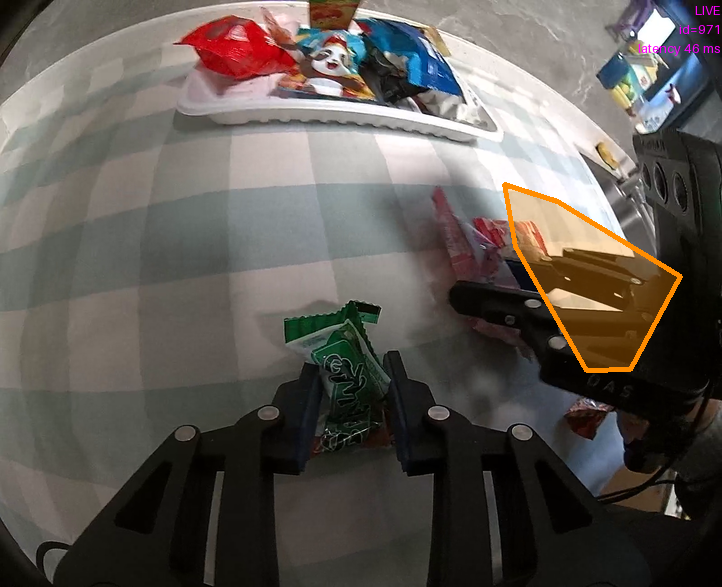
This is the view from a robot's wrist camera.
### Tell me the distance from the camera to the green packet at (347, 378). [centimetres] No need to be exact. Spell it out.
ten centimetres

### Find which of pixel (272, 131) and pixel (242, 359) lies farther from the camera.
pixel (272, 131)

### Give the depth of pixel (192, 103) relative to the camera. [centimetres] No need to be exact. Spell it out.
fourteen centimetres

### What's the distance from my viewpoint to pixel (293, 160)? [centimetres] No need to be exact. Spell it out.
seventeen centimetres

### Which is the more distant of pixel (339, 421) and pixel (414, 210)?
pixel (414, 210)

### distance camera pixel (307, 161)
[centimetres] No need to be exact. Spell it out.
seventeen centimetres

